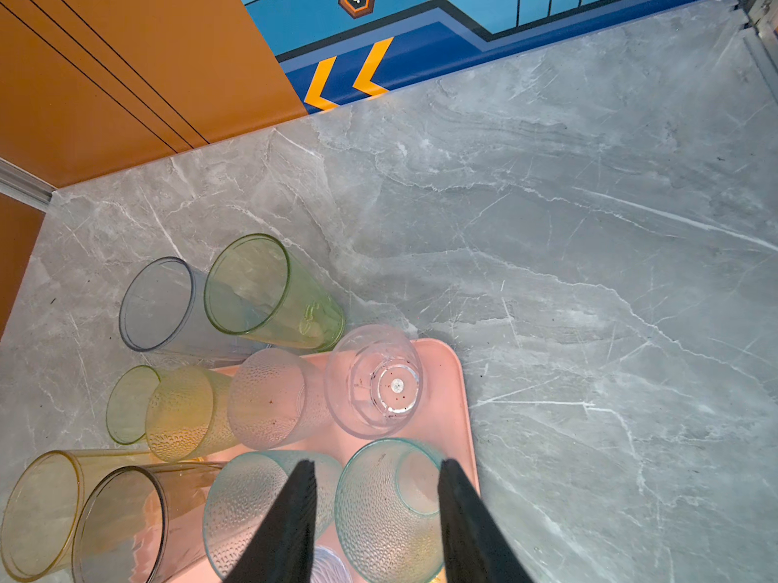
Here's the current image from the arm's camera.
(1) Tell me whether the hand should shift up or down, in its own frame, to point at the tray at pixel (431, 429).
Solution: It's down in the gripper's frame.
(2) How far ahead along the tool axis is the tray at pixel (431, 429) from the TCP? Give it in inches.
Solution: Close to 6.8 inches.
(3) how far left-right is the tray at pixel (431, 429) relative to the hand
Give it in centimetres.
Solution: 4.5 centimetres right.
